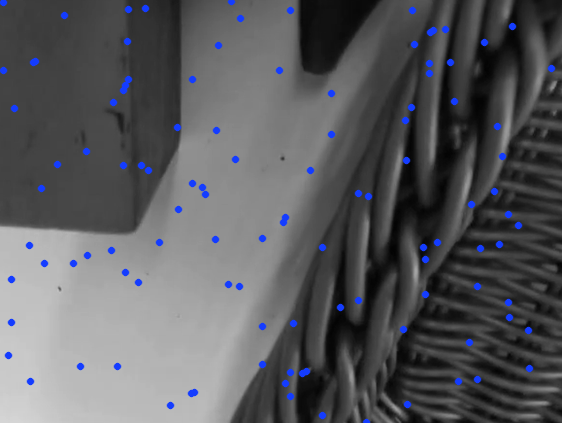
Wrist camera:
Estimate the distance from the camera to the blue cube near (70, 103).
8.9 cm
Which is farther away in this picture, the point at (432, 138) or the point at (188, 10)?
the point at (188, 10)
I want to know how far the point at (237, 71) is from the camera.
13.8 cm
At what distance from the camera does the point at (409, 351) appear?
15.2 cm
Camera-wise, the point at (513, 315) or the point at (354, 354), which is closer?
the point at (354, 354)
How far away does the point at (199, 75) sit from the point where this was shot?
13.8 cm
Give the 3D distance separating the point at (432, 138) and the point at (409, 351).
9.2 cm
